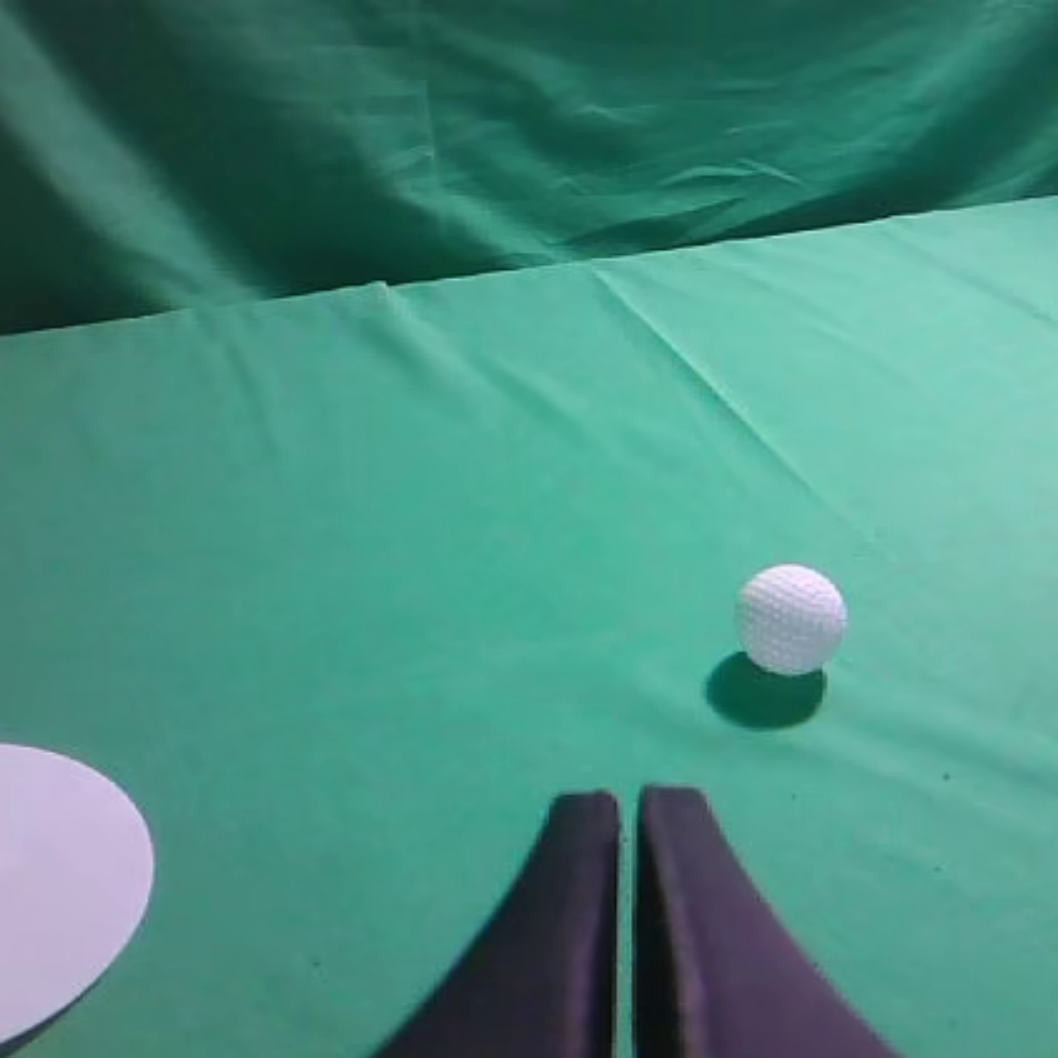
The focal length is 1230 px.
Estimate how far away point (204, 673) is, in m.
0.455
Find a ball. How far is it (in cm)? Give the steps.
Pixel: (793, 607)
Opposite edges: (792, 565), (792, 675)
Apparent size = 675 - 565 = 110 px
True size ≈ 4.0 cm
Depth = focal length × true size / apparent size = 1230 × 4.0 / 110 = 44.7 cm
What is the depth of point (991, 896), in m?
0.380
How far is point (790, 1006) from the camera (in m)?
0.081
